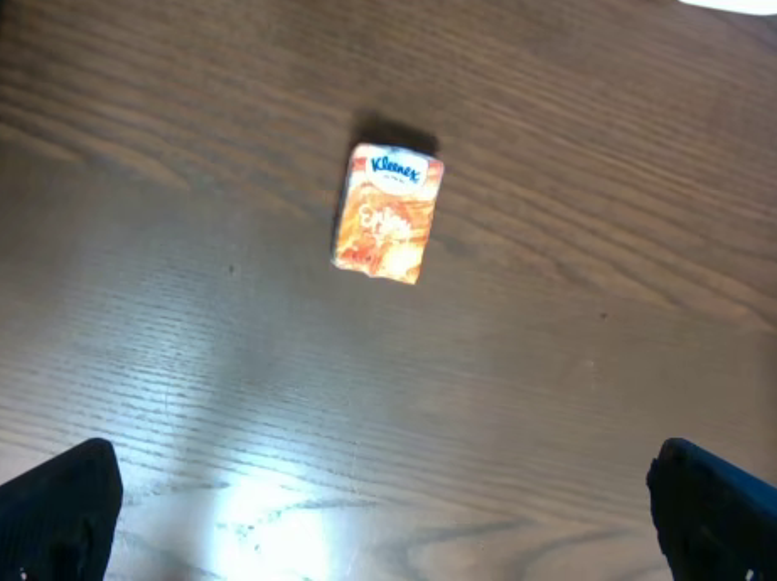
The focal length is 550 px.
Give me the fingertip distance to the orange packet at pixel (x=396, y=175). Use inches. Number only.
9.2
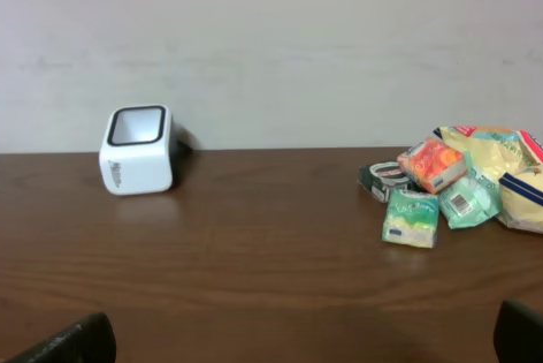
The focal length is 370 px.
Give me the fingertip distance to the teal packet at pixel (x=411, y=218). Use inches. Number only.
12.3
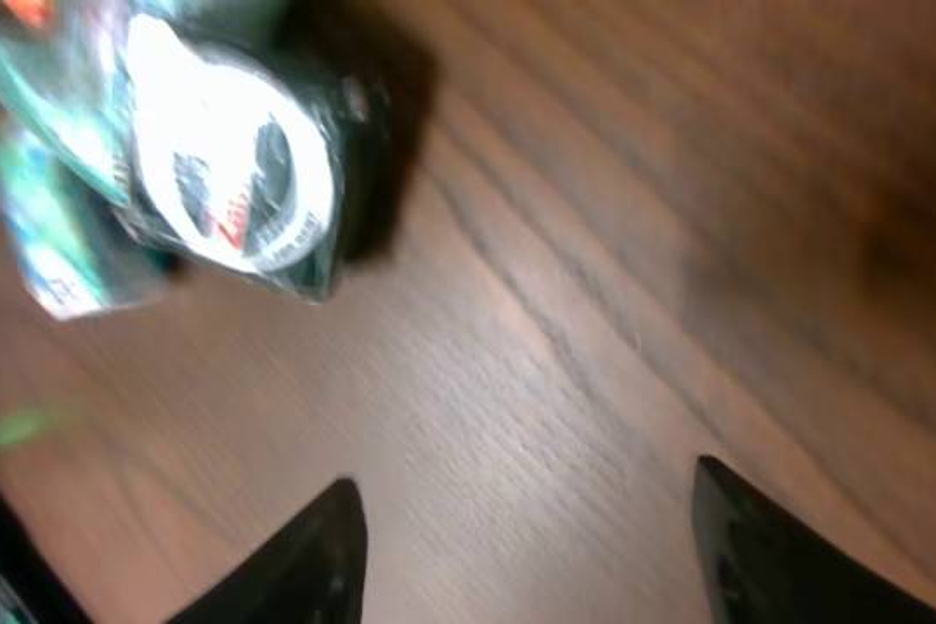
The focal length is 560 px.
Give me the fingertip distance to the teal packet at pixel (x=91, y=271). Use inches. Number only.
7.8
